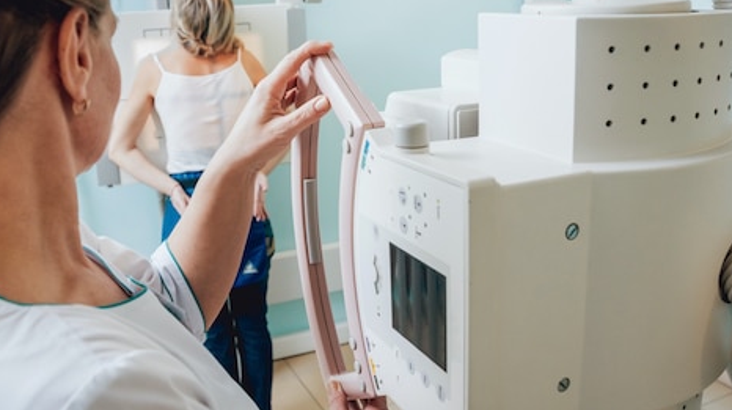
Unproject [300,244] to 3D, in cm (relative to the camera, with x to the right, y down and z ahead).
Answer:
(-8, 5, 103)

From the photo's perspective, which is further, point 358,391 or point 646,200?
point 358,391

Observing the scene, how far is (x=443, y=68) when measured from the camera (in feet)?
3.44

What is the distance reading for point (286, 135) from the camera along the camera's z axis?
3.27 ft

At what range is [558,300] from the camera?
0.72 meters

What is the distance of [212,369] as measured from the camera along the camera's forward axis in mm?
867

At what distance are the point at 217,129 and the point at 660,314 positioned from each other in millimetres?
1887

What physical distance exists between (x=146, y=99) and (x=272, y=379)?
1.07m

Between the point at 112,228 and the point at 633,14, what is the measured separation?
7.78ft

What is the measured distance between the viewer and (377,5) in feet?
9.84

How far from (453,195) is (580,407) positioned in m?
0.26

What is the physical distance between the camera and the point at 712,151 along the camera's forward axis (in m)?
0.77

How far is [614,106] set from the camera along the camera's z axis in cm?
72

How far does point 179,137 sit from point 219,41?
0.31 m

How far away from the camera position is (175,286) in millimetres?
1080

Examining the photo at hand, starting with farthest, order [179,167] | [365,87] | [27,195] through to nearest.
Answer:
[365,87] → [179,167] → [27,195]

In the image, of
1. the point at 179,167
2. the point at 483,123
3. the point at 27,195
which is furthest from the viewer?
the point at 179,167

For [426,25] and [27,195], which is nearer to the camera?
[27,195]

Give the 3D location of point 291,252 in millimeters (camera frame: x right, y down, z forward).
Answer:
(-285, 181, 3046)

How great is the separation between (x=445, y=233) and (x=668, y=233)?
0.21 meters

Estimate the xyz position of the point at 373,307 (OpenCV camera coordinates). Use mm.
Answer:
(8, 111, 864)

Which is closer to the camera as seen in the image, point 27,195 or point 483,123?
point 27,195

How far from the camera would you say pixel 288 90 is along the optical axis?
3.48ft
